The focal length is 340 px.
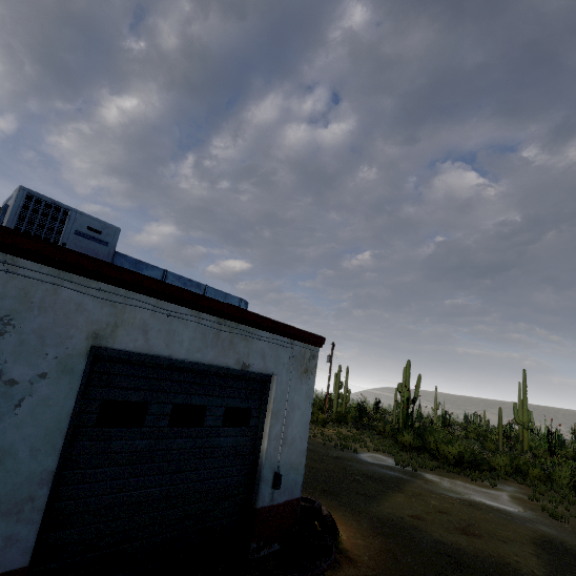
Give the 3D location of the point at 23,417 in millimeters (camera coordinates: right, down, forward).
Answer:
(-2865, 1410, 3473)

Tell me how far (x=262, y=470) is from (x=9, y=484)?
4.02m

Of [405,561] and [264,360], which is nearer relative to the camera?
[264,360]

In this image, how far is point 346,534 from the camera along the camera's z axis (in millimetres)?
8066

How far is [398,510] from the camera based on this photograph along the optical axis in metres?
11.3

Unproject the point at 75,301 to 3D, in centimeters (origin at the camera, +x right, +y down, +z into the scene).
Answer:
(-258, 16, 393)

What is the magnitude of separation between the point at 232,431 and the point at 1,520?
332 centimetres

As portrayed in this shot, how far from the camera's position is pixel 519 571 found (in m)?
8.09

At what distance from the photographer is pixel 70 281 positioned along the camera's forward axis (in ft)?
12.7

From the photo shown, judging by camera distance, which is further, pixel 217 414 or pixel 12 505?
pixel 217 414

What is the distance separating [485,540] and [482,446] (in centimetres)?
3588

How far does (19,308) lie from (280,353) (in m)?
4.46

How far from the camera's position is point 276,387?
6700mm

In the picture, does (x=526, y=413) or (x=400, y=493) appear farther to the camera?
(x=526, y=413)

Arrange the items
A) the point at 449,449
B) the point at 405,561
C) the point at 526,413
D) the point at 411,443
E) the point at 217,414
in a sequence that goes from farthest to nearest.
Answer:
the point at 526,413 > the point at 411,443 > the point at 449,449 > the point at 405,561 > the point at 217,414

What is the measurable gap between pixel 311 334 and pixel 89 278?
477 centimetres

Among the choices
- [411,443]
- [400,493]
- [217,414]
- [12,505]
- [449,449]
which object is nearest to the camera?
[12,505]

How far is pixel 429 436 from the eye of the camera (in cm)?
2839

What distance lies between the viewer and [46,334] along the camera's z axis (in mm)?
3682

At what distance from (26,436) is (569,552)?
14277 millimetres

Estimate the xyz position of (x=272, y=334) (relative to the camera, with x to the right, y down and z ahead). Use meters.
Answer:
(-0.32, 0.94, 6.68)

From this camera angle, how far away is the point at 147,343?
462cm

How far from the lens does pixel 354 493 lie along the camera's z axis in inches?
477
